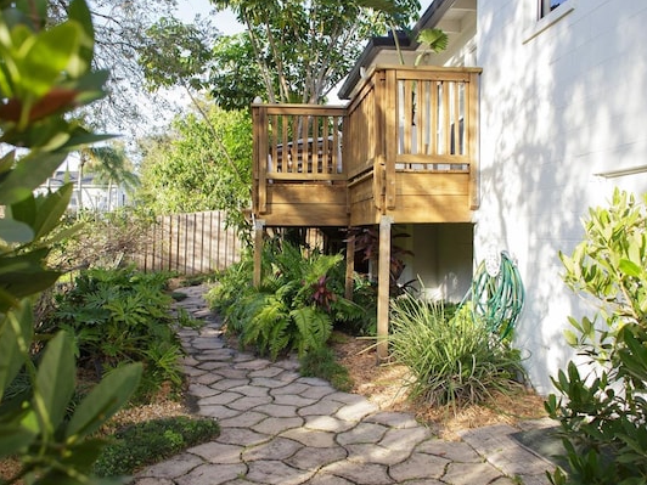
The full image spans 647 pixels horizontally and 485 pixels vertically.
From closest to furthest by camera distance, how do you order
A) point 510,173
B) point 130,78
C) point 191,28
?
point 510,173 < point 130,78 < point 191,28

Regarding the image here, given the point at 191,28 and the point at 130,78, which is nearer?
the point at 130,78

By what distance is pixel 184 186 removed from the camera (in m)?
18.1

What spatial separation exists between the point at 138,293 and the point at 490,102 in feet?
11.8

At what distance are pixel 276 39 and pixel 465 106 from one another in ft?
21.6

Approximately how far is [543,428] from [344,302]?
9.79 ft

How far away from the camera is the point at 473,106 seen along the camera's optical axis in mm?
5665

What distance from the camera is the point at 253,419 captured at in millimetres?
4084

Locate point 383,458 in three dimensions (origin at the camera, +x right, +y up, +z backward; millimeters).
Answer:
(347, -1252, -3357)

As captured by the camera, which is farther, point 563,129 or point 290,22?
point 290,22

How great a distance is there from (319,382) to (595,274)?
319 centimetres

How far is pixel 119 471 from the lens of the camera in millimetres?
2979

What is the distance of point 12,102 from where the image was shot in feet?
1.75

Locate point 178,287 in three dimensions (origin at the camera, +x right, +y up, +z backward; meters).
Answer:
(-3.09, -0.95, -12.23)

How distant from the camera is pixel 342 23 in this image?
10.8 m

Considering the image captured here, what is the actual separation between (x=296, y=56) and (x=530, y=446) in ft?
30.2

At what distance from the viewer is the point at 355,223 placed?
6698 mm

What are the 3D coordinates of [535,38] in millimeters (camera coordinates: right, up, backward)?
(1660, 1599, -4602)

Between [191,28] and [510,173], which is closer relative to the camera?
[510,173]

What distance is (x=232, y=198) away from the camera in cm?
1283

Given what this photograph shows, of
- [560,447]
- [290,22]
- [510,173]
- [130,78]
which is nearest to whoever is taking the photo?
[560,447]

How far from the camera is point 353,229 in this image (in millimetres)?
6896

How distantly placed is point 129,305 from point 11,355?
163 inches
